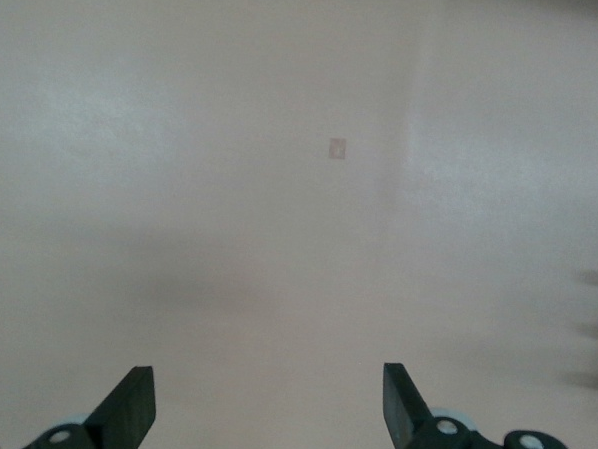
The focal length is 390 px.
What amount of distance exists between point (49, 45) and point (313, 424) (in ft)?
2.272

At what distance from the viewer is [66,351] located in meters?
0.597

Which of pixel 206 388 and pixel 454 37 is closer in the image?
pixel 454 37

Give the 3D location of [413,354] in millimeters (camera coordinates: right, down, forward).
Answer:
(170, 193, 574)

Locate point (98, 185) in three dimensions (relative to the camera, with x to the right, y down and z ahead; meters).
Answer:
(-0.301, -0.059, 0.577)

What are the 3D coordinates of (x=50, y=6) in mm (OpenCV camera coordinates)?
(-365, -320, 561)

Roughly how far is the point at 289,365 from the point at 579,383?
0.426 meters

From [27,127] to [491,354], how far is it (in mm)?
771

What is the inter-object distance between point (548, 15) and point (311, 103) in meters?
0.346

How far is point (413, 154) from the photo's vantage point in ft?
1.817

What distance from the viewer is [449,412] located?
0.574 meters

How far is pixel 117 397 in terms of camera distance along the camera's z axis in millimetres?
124

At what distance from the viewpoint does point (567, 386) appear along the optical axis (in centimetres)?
56.7

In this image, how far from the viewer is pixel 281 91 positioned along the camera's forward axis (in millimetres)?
556

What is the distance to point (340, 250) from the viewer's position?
22.37 inches

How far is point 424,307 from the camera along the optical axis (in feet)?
1.865

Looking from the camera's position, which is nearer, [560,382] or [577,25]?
[577,25]

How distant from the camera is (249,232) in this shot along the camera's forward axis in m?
0.572

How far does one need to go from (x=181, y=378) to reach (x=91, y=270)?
21.6 centimetres
